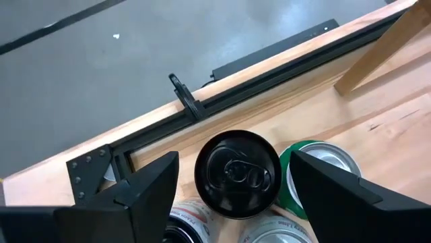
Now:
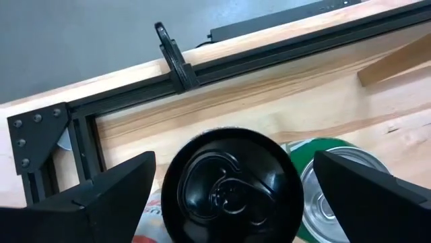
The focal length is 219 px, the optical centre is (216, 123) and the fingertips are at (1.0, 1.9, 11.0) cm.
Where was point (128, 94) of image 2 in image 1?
[154, 130]
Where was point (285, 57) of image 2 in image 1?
[273, 82]
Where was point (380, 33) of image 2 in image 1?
[342, 54]
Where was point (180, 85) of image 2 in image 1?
[193, 117]
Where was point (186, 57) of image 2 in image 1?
[195, 96]
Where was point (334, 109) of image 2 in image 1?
[321, 117]
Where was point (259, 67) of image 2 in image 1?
[254, 94]
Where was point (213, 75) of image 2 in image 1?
[218, 106]
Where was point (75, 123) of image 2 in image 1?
[116, 159]
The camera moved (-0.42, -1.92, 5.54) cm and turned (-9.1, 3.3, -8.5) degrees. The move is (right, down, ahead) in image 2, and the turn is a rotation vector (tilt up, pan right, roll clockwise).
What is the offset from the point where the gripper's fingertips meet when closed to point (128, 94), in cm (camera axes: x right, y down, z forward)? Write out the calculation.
Same point in image 1: (154, 130)
Lens distortion: small, but the shift is too small to rely on once the turn is undone
Depth ~ 22.6 cm
Right of the camera = (x - centre x) * depth / focal length = (128 - 216) * 22.6 / 219 = -9.1 cm
Down from the camera = (y - centre y) * depth / focal length = (94 - 123) * 22.6 / 219 = -3.0 cm
Offset = (right, down, depth) - fingertips = (-9.1, -3.0, 22.6) - (1.0, 1.9, 11.0) = (-10.1, -4.9, 11.6) cm
Between the fingers? no
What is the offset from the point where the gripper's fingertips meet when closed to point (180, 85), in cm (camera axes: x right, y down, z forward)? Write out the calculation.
Same point in image 1: (193, 117)
Lens distortion: small
With the camera's turn undone = (193, 117) rotated by (9.1, -3.3, 8.5) degrees = (183, 77)
Disparity in y = 77 - 85 = -8 px, too small to triangulate
Depth ~ 21.8 cm
Right of the camera = (x - centre x) * depth / focal length = (180 - 216) * 21.8 / 219 = -3.6 cm
Down from the camera = (y - centre y) * depth / focal length = (85 - 123) * 21.8 / 219 = -3.8 cm
Offset = (right, down, depth) - fingertips = (-3.6, -3.8, 21.8) - (1.0, 1.9, 11.0) = (-4.6, -5.7, 10.8) cm
Between the fingers? no
